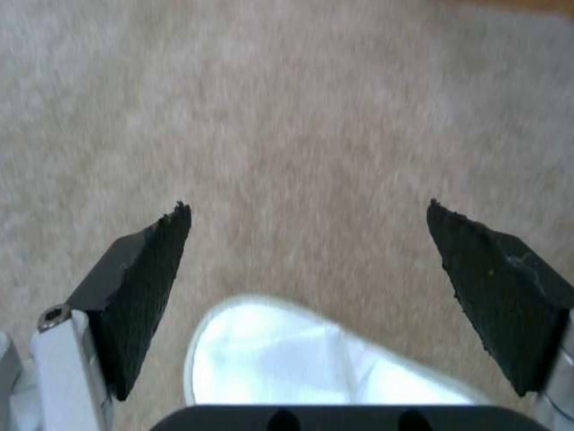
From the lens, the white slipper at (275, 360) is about 252 mm away.
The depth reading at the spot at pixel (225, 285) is 314 mm.
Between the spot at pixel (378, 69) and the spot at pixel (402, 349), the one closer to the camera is the spot at pixel (402, 349).
